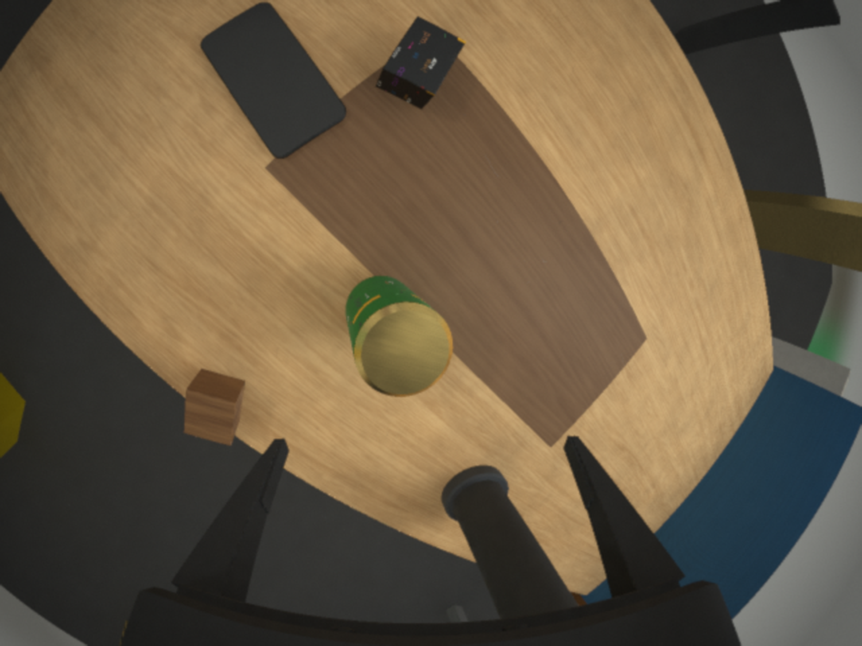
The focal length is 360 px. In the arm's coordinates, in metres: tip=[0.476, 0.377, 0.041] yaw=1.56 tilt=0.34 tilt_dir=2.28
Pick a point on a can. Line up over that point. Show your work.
Can: pixel (396, 338)
Spot straight below the gripper: (380, 347)
Offset right in the image ≈ 0.010 m
Offset up in the image ≈ 0.005 m
Image right, in the arm's axes = (cos(yaw), sin(yaw)) = (cos(1.56), sin(1.56)) = (0.011, 1.000)
Image up, in the arm's axes = (-sin(yaw), cos(yaw)) = (-1.000, 0.011)
Move = offset right × image right + offset up × image up = 0.010 × (0.011, 1.000) + 0.005 × (-1.000, 0.011) = (-0.005, 0.010) m
Goal = tip + move = (0.476, 0.377) + (-0.005, 0.010) = (0.471, 0.387) m
Length of the move = √((-0.005)² + 0.010²) = 0.011 m
Lined up before the move (within 0.02 m)? 0.011 < 0.02, so yes
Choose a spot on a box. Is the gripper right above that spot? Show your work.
Box: pixel (419, 62)
Spot straight below the gripper: (380, 347)
Offset right in the image ≈ 0.045 m
Offset up in the image ≈ 0.215 m
Image right, in the arm's axes = (cos(yaw), sin(yaw)) = (cos(1.56), sin(1.56)) = (0.011, 1.000)
Image up, in the arm's axes = (-sin(yaw), cos(yaw)) = (-1.000, 0.011)
Move = offset right × image right + offset up × image up = 0.045 × (0.011, 1.000) + 0.215 × (-1.000, 0.011) = (-0.215, 0.047) m
Goal = tip + move = (0.476, 0.377) + (-0.215, 0.047) = (0.261, 0.424) m
Length of the move = √((-0.215)² + 0.047²) = 0.220 m
Lined up (within 0.02 m)? 0.220 ≥ 0.02, so no
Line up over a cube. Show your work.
Cube: pixel (213, 407)
Spot straight below the gripper: (380, 347)
Offset right in the image ≈ -0.147 m
Offset up in the image ≈ -0.071 m
Image right, in the arm's axes = (cos(yaw), sin(yaw)) = (cos(1.56), sin(1.56)) = (0.011, 1.000)
Image up, in the arm's axes = (-sin(yaw), cos(yaw)) = (-1.000, 0.011)
Move = offset right × image right + offset up × image up = -0.147 × (0.011, 1.000) + (-0.071) × (-1.000, 0.011) = (0.069, -0.148) m
Goal = tip + move = (0.476, 0.377) + (0.069, -0.148) = (0.545, 0.229) m
Length of the move = √(0.069² + (-0.148)²) = 0.163 m
Lined up before the move (within 0.02 m)? 0.163 ≥ 0.02, so no
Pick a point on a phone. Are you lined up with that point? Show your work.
Phone: pixel (272, 80)
Spot straight below the gripper: (380, 347)
Offset right in the image ≈ -0.080 m
Offset up in the image ≈ 0.214 m
Image right, in the arm's axes = (cos(yaw), sin(yaw)) = (cos(1.56), sin(1.56)) = (0.011, 1.000)
Image up, in the arm's axes = (-sin(yaw), cos(yaw)) = (-1.000, 0.011)
Move = offset right × image right + offset up × image up = -0.080 × (0.011, 1.000) + 0.214 × (-1.000, 0.011) = (-0.215, -0.078) m
Goal = tip + move = (0.476, 0.377) + (-0.215, -0.078) = (0.261, 0.299) m
Length of the move = √((-0.215)² + (-0.078)²) = 0.229 m
Lined up (within 0.02 m)? 0.229 ≥ 0.02, so no
